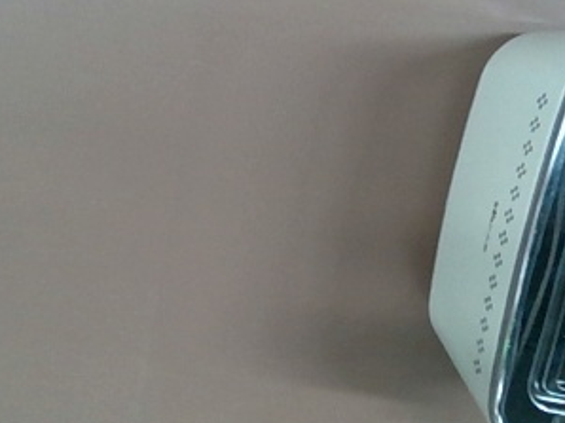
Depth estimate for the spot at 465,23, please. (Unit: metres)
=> 0.531 m, roughly.
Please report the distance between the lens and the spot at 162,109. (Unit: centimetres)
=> That's 53.8 cm.
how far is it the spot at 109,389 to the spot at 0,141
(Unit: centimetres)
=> Estimated: 21.4 cm.
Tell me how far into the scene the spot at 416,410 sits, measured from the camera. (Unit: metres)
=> It's 0.604 m away.
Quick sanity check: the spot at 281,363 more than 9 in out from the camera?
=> yes
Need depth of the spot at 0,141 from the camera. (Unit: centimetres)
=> About 53.9 cm.
